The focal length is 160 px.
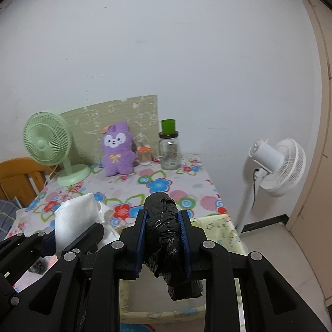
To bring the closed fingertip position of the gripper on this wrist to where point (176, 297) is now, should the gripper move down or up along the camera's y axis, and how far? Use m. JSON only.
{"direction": "down", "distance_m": 0.049}

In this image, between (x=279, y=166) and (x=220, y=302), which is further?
(x=279, y=166)

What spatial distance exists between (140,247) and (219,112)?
0.698 metres

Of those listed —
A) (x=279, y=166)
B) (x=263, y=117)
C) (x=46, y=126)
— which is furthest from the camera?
(x=263, y=117)

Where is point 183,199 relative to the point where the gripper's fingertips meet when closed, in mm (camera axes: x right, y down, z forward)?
(52, 52, 323)

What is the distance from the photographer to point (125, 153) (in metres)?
0.595

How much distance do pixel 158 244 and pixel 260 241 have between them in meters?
1.306

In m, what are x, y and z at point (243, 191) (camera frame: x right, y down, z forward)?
(0.473, 0.147, 0.869)

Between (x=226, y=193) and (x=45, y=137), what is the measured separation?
93.1cm

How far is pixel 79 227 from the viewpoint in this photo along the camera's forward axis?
113mm

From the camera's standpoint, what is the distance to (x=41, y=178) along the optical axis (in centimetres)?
70.4

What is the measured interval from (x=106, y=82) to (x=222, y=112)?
20.67 inches

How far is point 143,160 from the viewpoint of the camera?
66.0cm

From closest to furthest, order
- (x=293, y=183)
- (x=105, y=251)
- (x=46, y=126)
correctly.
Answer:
(x=105, y=251) < (x=46, y=126) < (x=293, y=183)

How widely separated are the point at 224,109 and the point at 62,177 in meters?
0.790

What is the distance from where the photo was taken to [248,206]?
741 millimetres

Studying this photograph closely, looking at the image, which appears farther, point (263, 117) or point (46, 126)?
point (263, 117)

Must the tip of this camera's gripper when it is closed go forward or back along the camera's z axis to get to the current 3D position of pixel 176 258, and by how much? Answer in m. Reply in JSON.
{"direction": "back", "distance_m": 0.046}

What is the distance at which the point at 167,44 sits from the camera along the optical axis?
0.511m

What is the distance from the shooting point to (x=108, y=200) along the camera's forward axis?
468 millimetres

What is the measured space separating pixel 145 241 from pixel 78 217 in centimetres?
6.5

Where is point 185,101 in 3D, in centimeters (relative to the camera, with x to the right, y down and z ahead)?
(8.5, -27.7, 63.4)

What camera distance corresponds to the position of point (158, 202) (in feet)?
0.416

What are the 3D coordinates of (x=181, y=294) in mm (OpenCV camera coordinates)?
(11, 89, 82)

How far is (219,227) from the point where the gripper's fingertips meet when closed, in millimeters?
175

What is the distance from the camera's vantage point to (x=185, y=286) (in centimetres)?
8.3

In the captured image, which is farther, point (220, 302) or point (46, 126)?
point (46, 126)
